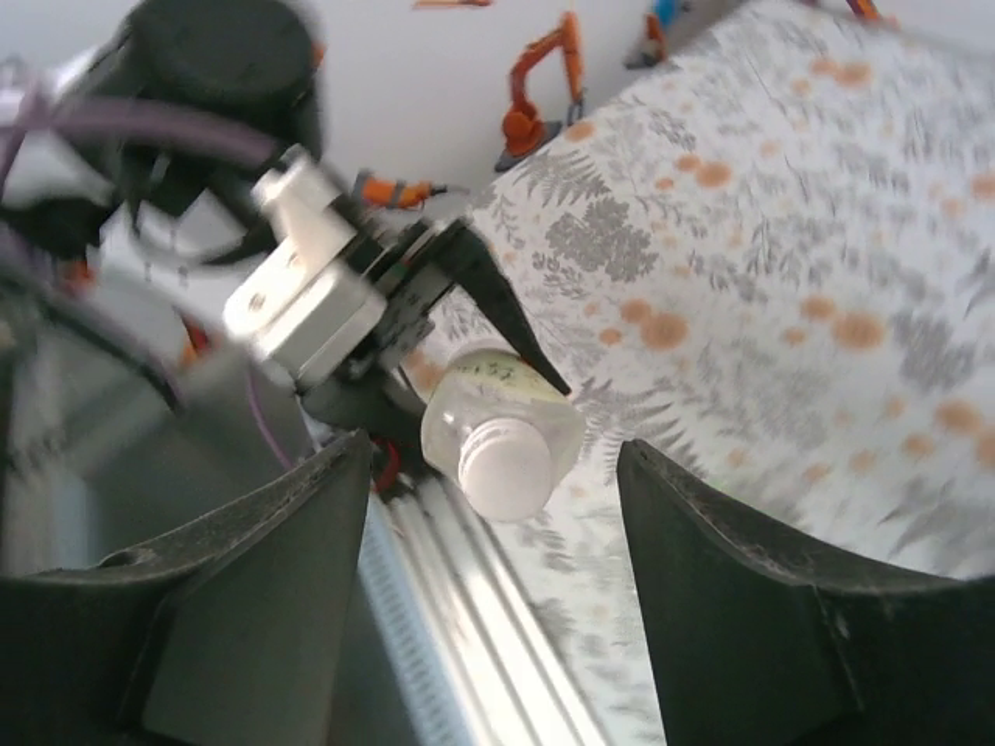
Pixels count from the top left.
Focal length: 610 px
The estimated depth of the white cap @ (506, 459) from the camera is 192 millimetres.
